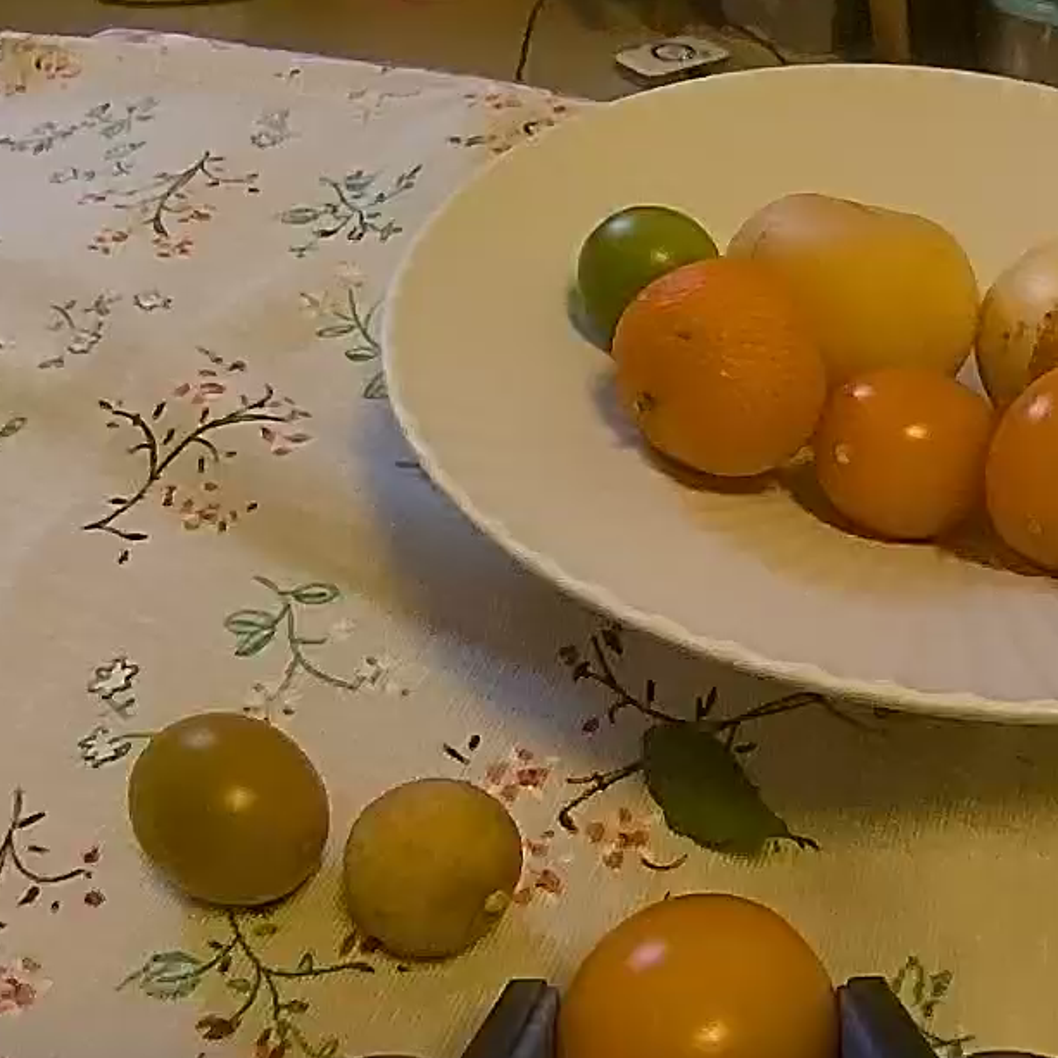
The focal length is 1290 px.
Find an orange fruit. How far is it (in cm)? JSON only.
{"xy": [720, 378], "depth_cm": 20.4}
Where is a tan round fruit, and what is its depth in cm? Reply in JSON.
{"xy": [432, 862], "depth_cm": 17.4}
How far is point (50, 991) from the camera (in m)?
0.18
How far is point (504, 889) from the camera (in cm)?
17.8
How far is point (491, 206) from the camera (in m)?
0.25
